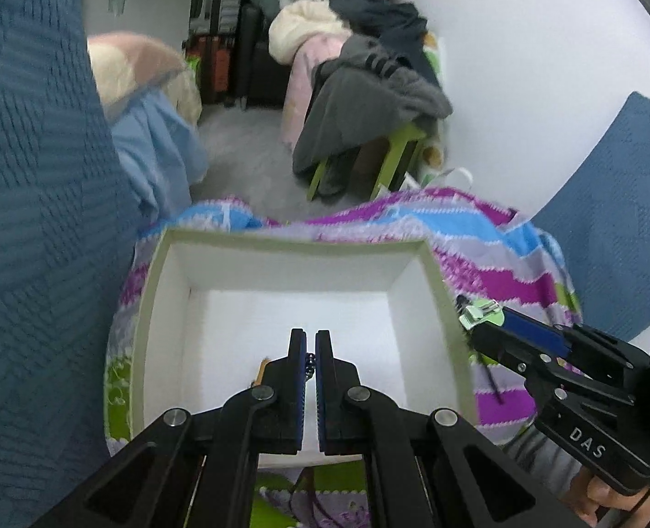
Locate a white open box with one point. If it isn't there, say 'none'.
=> (288,304)
